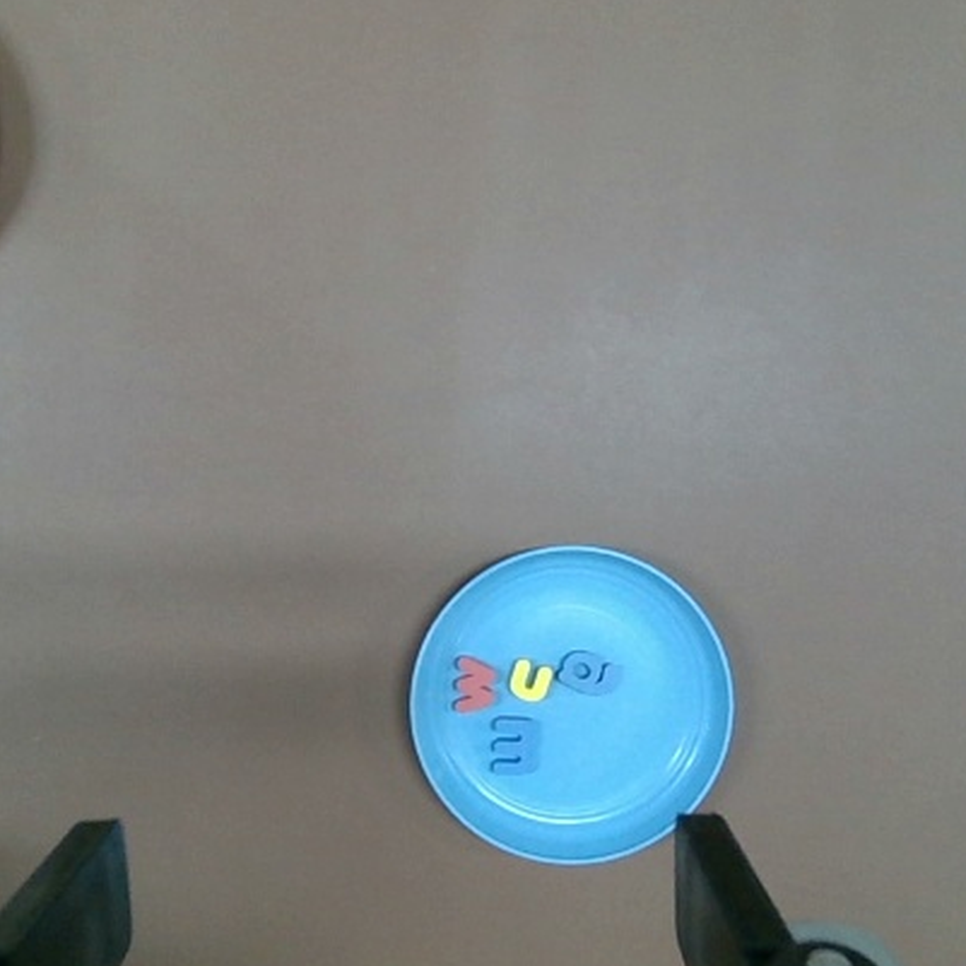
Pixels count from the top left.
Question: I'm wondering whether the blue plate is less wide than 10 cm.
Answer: no

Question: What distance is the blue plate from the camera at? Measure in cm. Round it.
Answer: 59

